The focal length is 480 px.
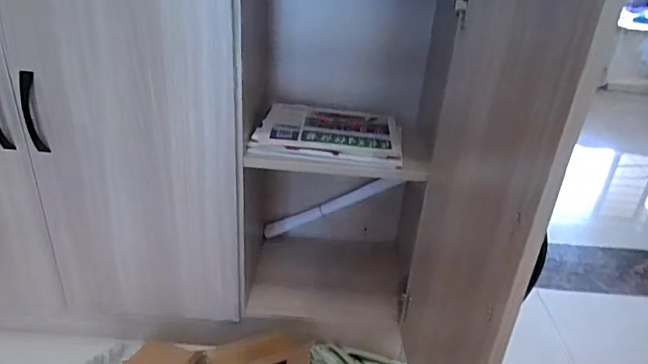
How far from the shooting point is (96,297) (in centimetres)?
106.3

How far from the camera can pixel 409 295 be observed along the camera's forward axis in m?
0.994

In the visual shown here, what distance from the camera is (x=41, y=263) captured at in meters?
1.015

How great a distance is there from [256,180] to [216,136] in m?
0.372

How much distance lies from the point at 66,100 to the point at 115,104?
8.8cm

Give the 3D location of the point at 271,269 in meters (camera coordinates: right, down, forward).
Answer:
(-0.145, 0.239, 1.309)

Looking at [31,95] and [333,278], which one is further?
[333,278]

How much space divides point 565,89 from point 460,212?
0.291 m

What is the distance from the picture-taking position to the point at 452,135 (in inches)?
30.29

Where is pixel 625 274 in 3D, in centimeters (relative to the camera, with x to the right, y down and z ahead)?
(94.1, 29.0, 149.7)

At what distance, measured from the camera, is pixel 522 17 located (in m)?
0.543

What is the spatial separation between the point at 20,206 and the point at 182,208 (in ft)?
1.066

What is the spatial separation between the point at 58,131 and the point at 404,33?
0.739 m

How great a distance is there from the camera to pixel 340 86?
118.9 cm

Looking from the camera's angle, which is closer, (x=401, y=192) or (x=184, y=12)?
(x=184, y=12)

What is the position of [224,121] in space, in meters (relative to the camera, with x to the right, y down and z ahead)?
(-0.174, -0.106, 0.840)

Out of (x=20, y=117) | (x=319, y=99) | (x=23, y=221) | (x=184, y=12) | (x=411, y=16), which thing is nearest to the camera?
(x=184, y=12)

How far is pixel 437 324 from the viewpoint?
80.3 cm

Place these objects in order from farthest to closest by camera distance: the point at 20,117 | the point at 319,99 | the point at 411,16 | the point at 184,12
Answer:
the point at 319,99 > the point at 411,16 > the point at 20,117 > the point at 184,12

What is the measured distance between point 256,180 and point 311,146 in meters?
0.333

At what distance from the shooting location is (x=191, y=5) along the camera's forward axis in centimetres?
75.5

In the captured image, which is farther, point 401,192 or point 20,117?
point 401,192

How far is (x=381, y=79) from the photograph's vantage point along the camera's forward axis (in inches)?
45.35
